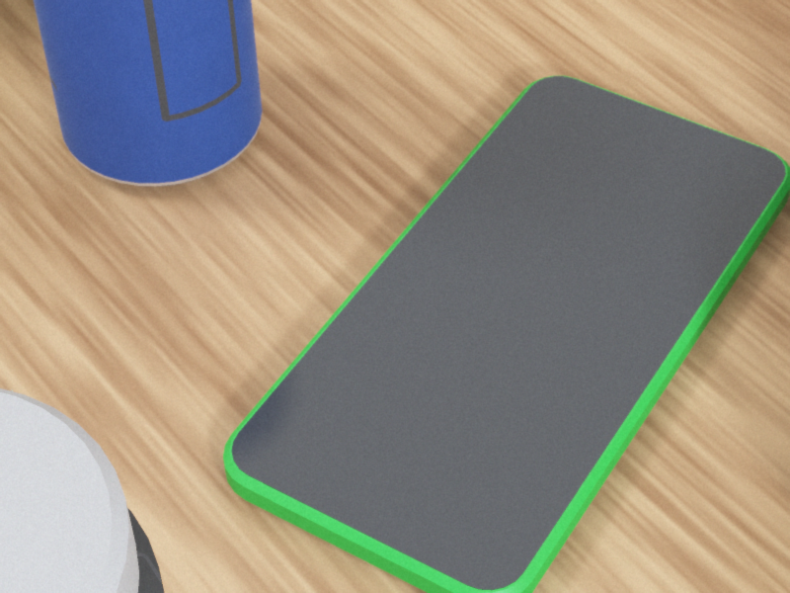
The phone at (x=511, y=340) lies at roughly 15.7 in from the camera.
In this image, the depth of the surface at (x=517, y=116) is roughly 17.7 in.
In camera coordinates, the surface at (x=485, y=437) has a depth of 14.9 in.
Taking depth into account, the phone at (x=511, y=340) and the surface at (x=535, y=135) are 2.8 in apart.
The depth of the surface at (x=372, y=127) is 18.1 in.
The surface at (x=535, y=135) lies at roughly 17.5 in from the camera.
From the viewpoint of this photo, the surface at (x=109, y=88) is 16.5 in away.
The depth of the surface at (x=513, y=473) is 14.7 in.
